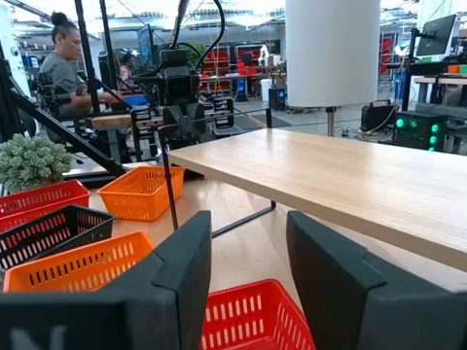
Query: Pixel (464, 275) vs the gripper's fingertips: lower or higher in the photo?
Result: lower
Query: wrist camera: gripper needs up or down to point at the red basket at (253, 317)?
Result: down
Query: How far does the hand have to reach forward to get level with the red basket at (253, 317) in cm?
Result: 12.8
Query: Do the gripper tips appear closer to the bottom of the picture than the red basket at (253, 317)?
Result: no
